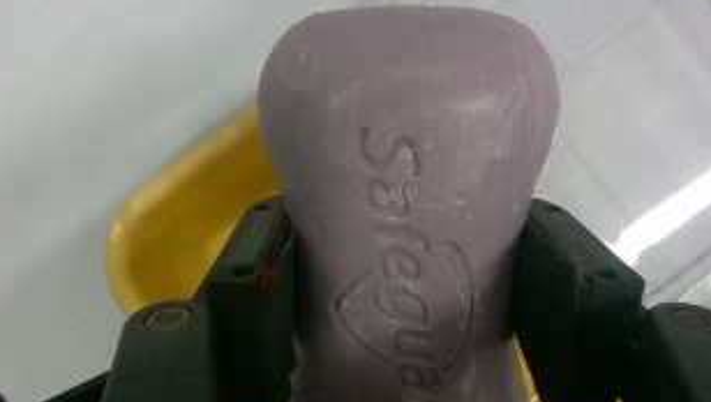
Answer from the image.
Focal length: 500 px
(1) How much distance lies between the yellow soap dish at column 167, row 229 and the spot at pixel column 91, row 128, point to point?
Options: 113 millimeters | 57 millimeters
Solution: 57 millimeters
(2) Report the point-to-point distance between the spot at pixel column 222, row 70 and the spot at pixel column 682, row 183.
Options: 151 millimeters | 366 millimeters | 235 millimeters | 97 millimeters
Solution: 151 millimeters
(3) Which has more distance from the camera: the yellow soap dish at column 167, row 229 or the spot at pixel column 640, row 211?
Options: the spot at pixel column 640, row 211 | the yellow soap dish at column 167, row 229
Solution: the spot at pixel column 640, row 211
